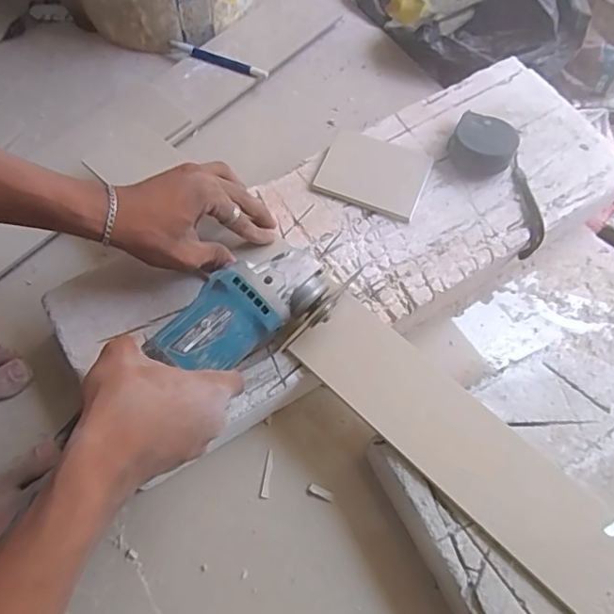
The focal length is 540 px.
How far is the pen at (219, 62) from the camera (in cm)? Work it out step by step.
Opposite edges: (169, 43), (268, 77)
Real span parallel to the image plane ≈ 13.9 cm
Span in pixels = sqrt((268 - 169)^2 + (77 - 43)^2) = 105 px
Depth = focal length * real span / span in pixels = 540 * 13.9 / 105 = 71.5 cm
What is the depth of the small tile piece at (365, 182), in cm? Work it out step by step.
Opposite edges: (323, 156), (421, 191)
Real span parallel to the image plane ≈ 10.8 cm
Span in pixels = sqrt((421 - 323)^2 + (191 - 156)^2) = 104 px
Depth = focal length * real span / span in pixels = 540 * 10.8 / 104 = 56.1 cm
